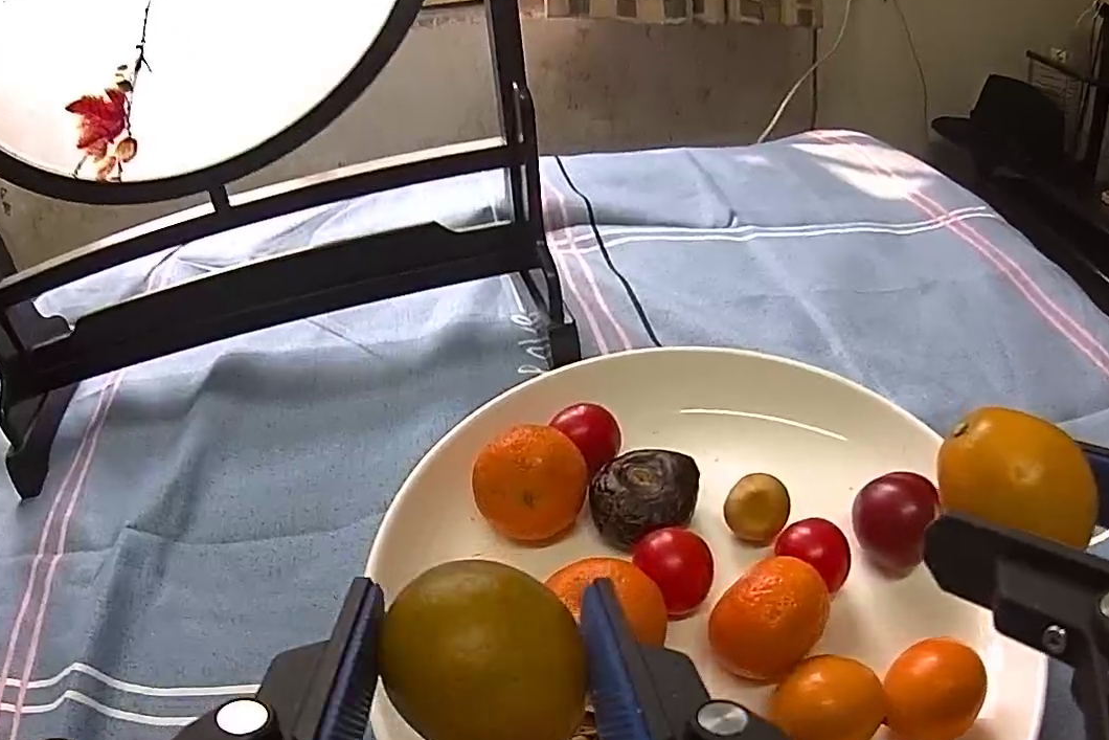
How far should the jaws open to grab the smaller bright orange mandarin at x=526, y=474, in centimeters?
4.3 centimeters
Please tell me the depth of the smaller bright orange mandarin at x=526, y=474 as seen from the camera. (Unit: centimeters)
23.6 centimeters
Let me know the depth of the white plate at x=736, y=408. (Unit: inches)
11.2 inches
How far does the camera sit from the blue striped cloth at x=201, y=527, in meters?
0.291 meters
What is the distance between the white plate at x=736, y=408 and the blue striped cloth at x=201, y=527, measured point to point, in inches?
10.3 inches
